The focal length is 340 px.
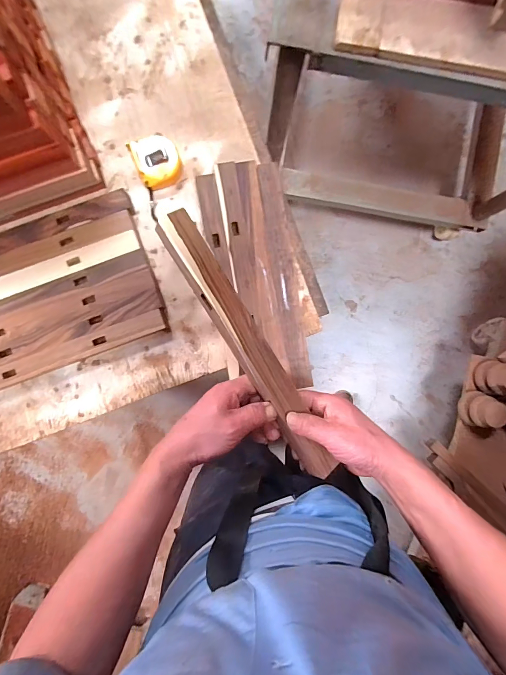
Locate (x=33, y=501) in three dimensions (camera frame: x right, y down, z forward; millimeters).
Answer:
(-794, 594, 1240)

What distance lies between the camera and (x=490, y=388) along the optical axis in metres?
1.01

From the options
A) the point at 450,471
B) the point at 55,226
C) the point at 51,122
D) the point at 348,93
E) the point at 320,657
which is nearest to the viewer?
the point at 320,657

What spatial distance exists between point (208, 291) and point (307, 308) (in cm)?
21.1

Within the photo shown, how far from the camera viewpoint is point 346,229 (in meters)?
1.24

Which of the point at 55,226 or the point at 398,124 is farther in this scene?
the point at 398,124

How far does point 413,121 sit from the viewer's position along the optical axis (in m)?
1.27

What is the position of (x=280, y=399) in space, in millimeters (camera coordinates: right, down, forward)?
(29, 67, 371)

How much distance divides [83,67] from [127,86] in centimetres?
7.1

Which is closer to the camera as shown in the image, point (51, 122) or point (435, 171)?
point (51, 122)

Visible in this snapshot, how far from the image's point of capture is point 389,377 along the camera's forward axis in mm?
1266

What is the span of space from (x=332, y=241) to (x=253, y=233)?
0.84m

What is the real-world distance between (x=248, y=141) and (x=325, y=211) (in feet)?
2.54

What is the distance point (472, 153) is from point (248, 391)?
46.42 inches

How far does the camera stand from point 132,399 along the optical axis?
0.52 meters

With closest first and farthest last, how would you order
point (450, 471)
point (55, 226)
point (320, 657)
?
1. point (320, 657)
2. point (55, 226)
3. point (450, 471)

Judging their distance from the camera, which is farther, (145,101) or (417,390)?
(417,390)

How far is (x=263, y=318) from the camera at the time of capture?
49.5 cm

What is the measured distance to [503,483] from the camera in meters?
1.04

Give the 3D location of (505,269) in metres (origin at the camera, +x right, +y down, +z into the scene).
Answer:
(0.963, -0.259, 1.305)

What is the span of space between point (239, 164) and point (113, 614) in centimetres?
53.8

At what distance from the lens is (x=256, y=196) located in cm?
49.3

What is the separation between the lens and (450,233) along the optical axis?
1175mm
